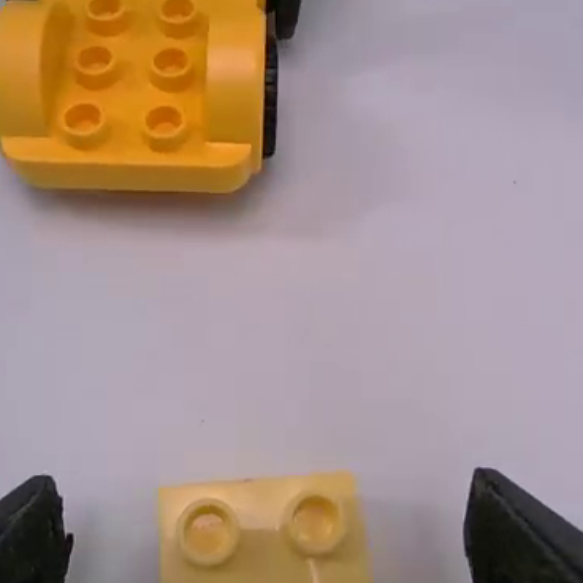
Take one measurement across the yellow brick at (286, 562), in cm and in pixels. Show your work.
Actual span: about 3.2 cm
Endpoints: (159, 562), (369, 562)
Span in pixels = 369 - 159 = 210 px
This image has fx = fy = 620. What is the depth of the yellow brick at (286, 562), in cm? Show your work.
Distance from the camera = focal length * actual span / span in pixels = 620 * 3.2 / 210 = 9.4 cm
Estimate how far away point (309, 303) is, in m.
0.138
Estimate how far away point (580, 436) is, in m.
0.128
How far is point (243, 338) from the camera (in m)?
0.133
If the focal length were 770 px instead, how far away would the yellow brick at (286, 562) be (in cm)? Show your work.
Distance from the camera = focal length * actual span / span in pixels = 770 * 3.2 / 210 = 11.7 cm
